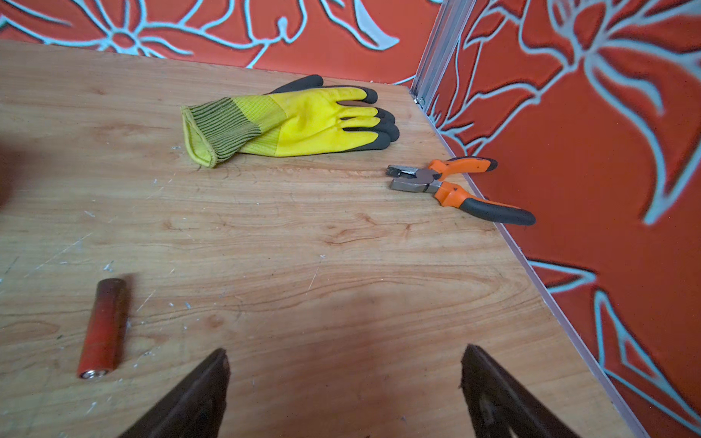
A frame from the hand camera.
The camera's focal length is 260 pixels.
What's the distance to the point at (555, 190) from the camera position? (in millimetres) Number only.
275
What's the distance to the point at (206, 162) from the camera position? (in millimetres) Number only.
235
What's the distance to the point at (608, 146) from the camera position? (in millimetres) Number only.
231
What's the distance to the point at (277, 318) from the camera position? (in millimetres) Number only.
172
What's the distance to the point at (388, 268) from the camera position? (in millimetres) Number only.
215
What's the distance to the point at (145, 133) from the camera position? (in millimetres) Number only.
248
